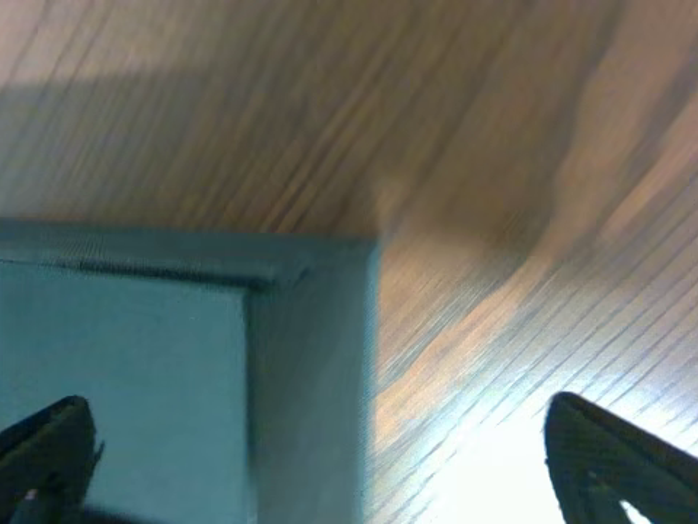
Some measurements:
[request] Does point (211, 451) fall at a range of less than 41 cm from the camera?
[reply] yes
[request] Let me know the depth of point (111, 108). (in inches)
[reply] 7 in
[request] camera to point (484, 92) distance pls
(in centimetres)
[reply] 14 cm
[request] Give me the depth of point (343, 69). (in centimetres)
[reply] 16 cm
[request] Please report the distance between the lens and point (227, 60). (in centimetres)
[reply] 17 cm
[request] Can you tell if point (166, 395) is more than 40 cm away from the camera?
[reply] no
